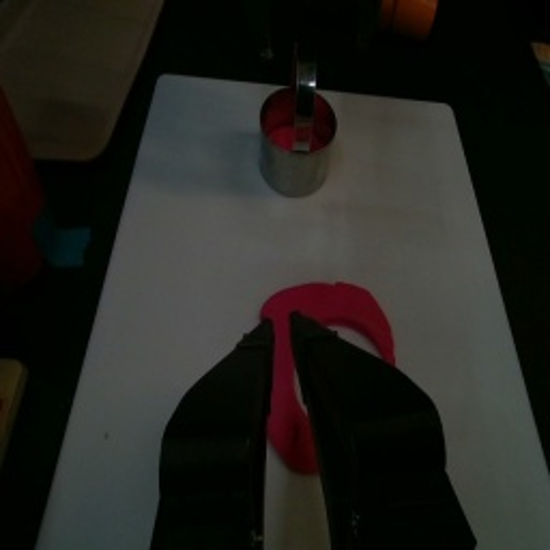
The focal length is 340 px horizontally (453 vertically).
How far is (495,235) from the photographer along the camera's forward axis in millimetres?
265

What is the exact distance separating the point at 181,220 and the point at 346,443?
202 millimetres

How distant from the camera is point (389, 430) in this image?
7.2 cm

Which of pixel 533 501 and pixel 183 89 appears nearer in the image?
pixel 533 501

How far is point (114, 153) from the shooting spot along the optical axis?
278 millimetres

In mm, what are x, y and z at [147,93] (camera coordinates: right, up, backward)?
(-120, 127, -311)

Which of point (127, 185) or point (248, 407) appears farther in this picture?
point (127, 185)

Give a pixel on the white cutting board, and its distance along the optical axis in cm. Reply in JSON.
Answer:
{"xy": [194, 215], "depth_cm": 25.3}

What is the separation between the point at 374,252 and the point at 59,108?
0.283 metres

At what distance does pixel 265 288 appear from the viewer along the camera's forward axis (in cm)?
23.0

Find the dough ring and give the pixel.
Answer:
[366,312]

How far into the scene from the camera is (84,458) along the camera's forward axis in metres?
0.181

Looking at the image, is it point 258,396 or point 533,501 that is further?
point 533,501

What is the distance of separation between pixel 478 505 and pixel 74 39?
440 mm

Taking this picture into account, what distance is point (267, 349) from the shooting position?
117 mm

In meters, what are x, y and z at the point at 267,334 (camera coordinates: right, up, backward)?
(-0.003, -0.016, -0.125)

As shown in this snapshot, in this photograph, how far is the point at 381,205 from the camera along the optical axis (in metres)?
0.268

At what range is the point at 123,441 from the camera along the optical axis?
0.186m

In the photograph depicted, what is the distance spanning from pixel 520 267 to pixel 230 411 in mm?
267
